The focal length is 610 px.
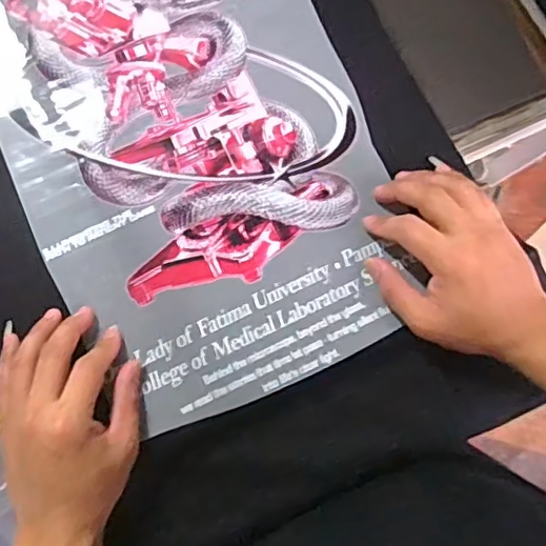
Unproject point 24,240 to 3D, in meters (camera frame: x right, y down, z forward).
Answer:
(-0.196, -0.026, 0.460)

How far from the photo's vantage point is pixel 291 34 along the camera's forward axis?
20.11 inches

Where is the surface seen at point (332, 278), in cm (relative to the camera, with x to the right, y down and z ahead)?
(4.4, 0.3, 48.4)

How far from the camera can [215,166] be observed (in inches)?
19.16

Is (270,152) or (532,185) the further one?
(532,185)

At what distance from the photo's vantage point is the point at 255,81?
0.500 metres

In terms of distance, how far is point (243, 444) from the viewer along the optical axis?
19.24 inches

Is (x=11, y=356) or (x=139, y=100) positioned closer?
(x=11, y=356)

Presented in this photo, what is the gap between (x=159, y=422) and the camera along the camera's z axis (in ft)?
1.492

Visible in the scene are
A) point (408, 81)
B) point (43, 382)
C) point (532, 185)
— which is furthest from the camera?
point (532, 185)

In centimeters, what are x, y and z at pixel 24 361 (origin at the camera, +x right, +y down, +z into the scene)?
(-17.5, 6.2, 41.8)

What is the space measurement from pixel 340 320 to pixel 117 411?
0.178m

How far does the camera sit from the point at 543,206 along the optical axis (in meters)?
1.578

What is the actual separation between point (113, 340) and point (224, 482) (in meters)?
0.138

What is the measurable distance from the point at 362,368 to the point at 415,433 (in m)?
0.059

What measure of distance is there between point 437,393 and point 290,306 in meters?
0.127

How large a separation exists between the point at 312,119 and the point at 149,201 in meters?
0.149

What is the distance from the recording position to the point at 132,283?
46.8 cm

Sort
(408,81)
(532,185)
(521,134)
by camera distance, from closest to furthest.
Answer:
1. (408,81)
2. (521,134)
3. (532,185)

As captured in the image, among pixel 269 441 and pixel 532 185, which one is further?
pixel 532 185

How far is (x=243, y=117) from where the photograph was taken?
1.622 feet

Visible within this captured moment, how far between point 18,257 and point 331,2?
0.339m

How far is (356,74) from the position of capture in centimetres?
50.8
